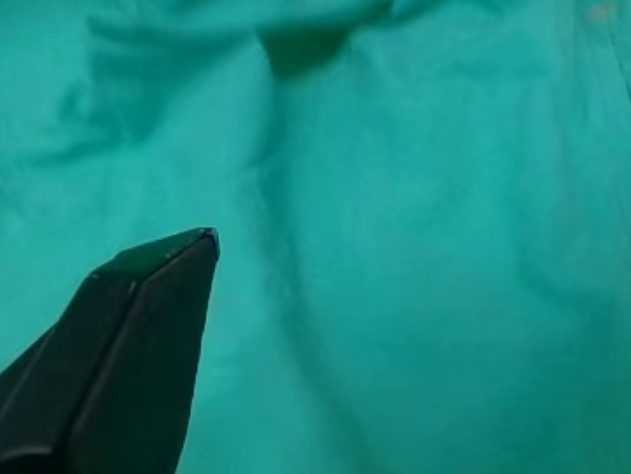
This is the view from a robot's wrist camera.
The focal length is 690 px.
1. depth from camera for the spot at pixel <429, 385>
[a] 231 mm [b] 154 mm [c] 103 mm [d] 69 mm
[b] 154 mm
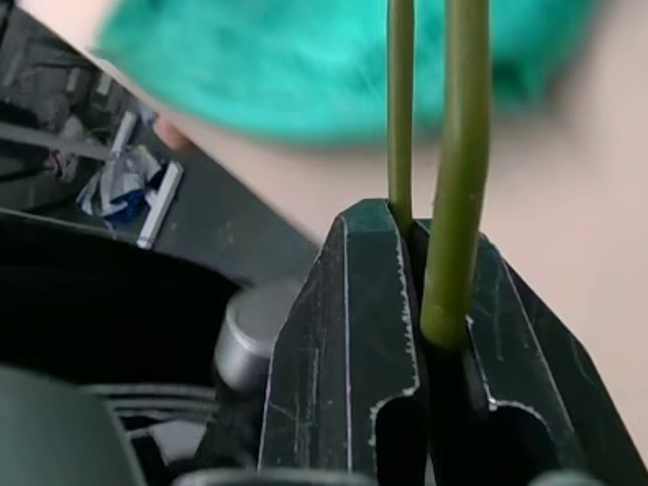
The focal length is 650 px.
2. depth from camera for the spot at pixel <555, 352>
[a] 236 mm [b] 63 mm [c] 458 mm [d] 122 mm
[b] 63 mm
